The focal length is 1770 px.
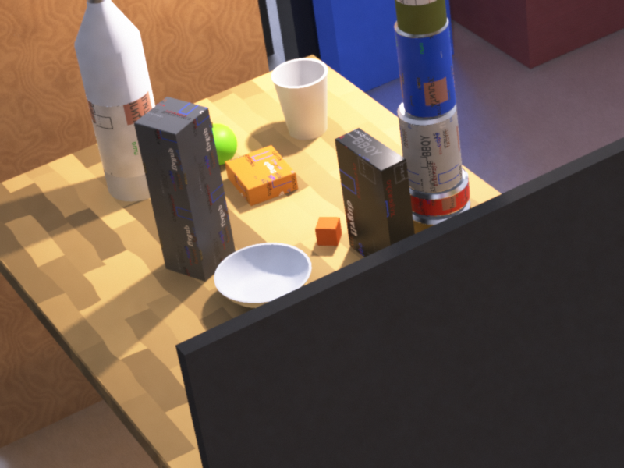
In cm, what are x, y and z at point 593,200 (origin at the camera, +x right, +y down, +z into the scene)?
(30.5, -3.6, 191.6)

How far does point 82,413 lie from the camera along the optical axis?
304.3 cm

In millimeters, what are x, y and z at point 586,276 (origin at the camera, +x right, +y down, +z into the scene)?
(306, 47, 1967)

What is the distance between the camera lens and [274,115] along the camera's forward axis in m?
2.585

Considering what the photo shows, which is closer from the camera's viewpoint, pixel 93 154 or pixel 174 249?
pixel 174 249

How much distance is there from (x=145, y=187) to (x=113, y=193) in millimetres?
50

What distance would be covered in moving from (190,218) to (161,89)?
0.659m

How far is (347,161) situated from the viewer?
7.204 ft

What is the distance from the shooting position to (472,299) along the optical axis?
1889mm

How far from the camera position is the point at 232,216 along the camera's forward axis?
7.830 feet

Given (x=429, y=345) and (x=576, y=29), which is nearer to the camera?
(x=429, y=345)

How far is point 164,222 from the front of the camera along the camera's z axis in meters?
2.254

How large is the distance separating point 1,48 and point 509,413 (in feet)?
3.479

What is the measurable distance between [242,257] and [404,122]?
27.3 cm

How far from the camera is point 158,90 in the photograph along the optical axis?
283.2 centimetres

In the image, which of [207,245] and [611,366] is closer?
[611,366]

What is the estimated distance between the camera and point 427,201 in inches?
88.49
